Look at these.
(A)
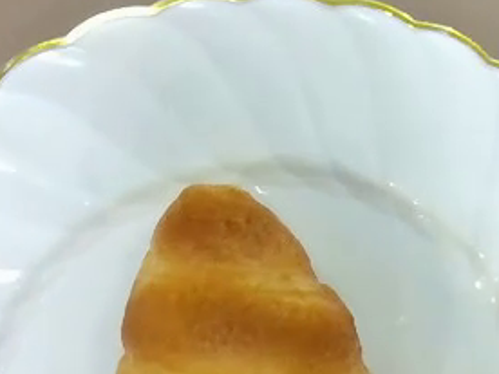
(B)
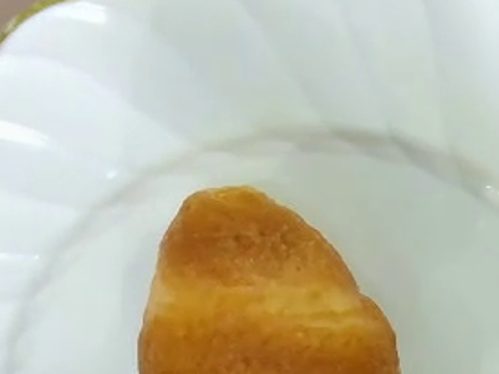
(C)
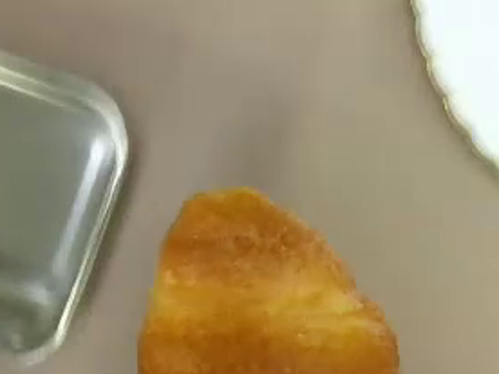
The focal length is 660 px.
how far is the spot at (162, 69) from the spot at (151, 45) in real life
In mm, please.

13

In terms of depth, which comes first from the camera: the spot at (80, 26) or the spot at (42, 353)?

spot at (42, 353)

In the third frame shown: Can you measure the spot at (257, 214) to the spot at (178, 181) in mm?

206

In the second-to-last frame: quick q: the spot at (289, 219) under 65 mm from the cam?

No.

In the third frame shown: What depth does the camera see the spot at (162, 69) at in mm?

311

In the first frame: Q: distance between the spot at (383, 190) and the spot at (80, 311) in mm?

76

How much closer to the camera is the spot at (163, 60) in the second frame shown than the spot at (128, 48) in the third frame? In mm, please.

188

